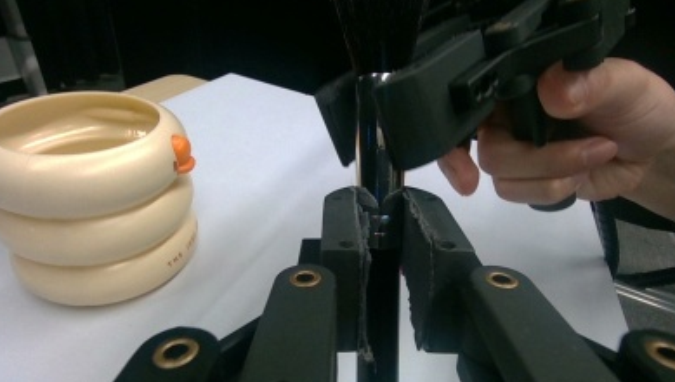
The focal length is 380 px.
distance from camera to pixel (x=118, y=278) in m? A rough figure will do.
Estimated at 0.21 metres.

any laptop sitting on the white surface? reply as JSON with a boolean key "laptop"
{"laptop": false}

What's the depth to the cream ringed pot seen at (x=91, y=204) in m? A rough figure will do.
Approximately 0.18 metres.

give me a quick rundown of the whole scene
A black gripper holds a dark brush with a shiny metal collar over a white surface. On the right, a hand operates a second black gripper that is also at the brush. A cream ringed cup with an orange beak-like detail stands on the left.

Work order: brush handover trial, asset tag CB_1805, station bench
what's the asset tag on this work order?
Asset tag CB_1805

Pixel (x=490, y=42) further away than pixel (x=498, y=191)?
Nope

camera distance: pixel (x=94, y=139) less than pixel (x=271, y=205)?
Yep

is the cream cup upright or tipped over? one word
Upright

